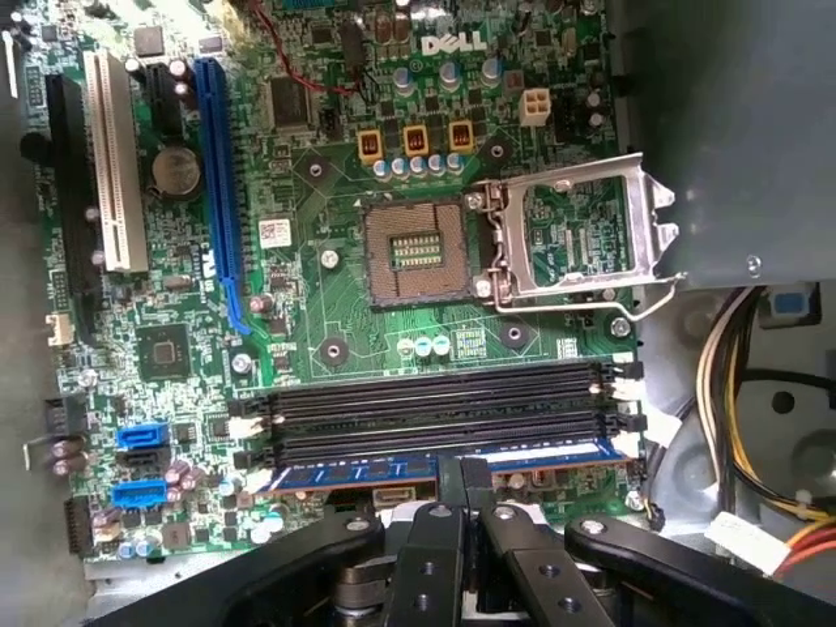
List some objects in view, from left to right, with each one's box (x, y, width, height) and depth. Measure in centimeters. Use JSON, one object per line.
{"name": "green computer motherboard", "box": [17, 0, 620, 560], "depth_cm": 21.4}
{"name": "black memory slot", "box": [44, 74, 58, 270], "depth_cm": 20.6}
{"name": "white expansion slot", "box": [84, 51, 65, 222], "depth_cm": 19.9}
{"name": "blue expansion slot", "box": [111, 479, 56, 29], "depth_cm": 21.5}
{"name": "blue expansion slot", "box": [116, 423, 53, 28], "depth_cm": 20.9}
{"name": "blue expansion slot", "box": [193, 57, 58, 277], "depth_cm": 20.7}
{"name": "blue expansion slot", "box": [272, 439, 355, 51], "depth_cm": 20.0}
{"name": "blue RAM stick", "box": [274, 456, 162, 34], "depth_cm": 20.0}
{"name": "black memory slot", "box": [285, 411, 317, 37], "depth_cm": 20.8}
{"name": "metal CPU socket bracket", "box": [465, 153, 218, 168], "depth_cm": 20.8}
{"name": "blue RAM stick", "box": [474, 439, 153, 33], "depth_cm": 19.1}
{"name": "white power connector", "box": [519, 88, 32, 39], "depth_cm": 19.9}

